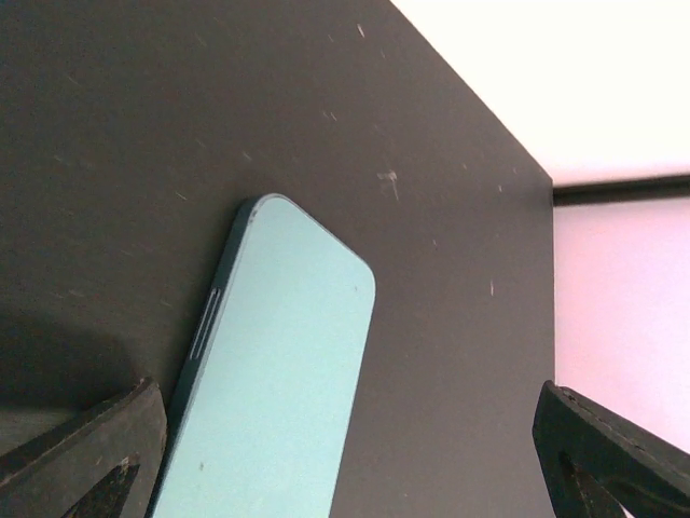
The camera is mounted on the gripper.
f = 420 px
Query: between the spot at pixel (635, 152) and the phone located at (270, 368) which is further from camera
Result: the spot at pixel (635, 152)
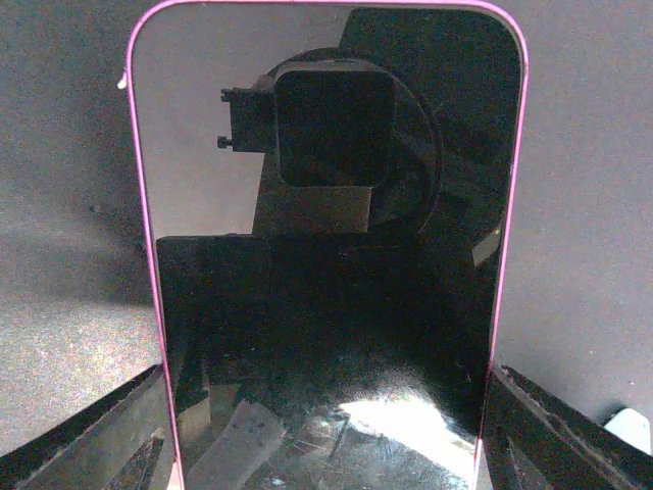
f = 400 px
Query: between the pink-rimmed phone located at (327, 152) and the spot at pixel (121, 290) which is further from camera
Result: the spot at pixel (121, 290)
